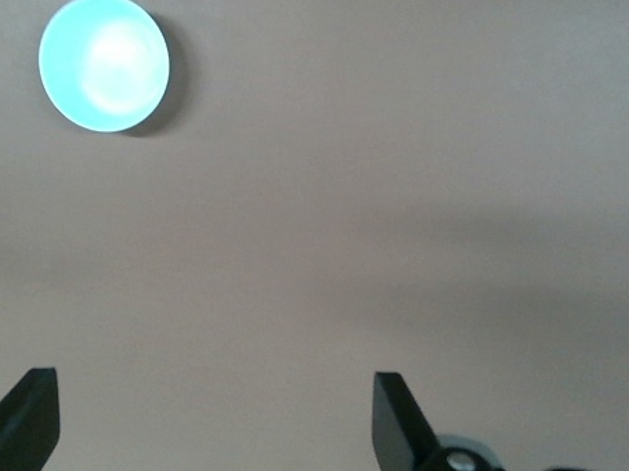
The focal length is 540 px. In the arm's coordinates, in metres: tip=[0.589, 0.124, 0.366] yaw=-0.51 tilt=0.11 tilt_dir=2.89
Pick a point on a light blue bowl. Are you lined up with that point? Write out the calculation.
Light blue bowl: at (104, 61)
Spot straight below the gripper: (280, 196)
Offset right in the image ~ -0.169 m
Offset up in the image ~ 0.132 m
Image right, in the arm's axes = (cos(yaw), sin(yaw)) = (cos(-0.51), sin(-0.51)) = (0.873, -0.488)
Image up, in the arm's axes = (-sin(yaw), cos(yaw)) = (0.488, 0.873)
Move = offset right * image right + offset up * image up = -0.169 * (0.873, -0.488) + 0.132 * (0.488, 0.873) = (-0.083, 0.198) m
New position = tip + move = (0.589, 0.124) + (-0.083, 0.198) = (0.506, 0.322) m
Length of the move = sqrt((-0.083)**2 + 0.198**2) = 0.215 m
Lined up (within 0.02 m)? 0.215 >= 0.02, so no
